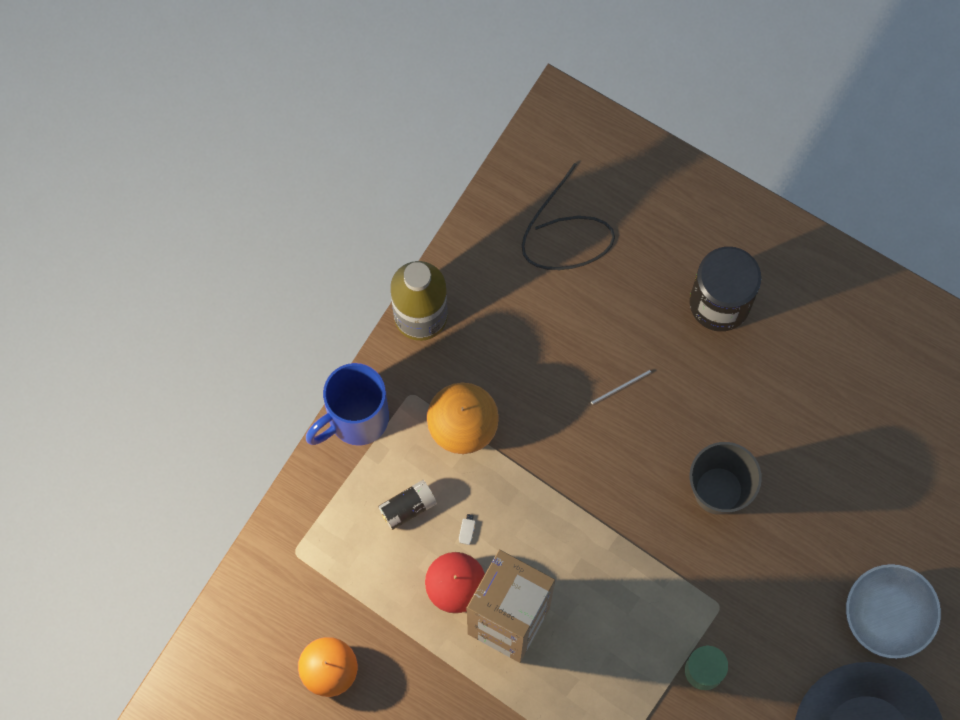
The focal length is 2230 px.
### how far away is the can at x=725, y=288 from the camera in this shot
8.4 ft from the camera.

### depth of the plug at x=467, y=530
Estimated at 8.5 ft.

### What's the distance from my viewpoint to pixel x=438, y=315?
About 8.5 ft from the camera.

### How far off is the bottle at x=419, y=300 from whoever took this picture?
Looks like 8.4 ft.

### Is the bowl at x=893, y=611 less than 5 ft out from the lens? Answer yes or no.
No

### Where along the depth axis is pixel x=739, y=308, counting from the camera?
8.5 ft or so.

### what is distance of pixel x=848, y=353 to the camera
Roughly 8.8 ft from the viewpoint.

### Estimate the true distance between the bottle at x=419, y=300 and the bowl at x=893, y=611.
Straight line: 2.2 ft.

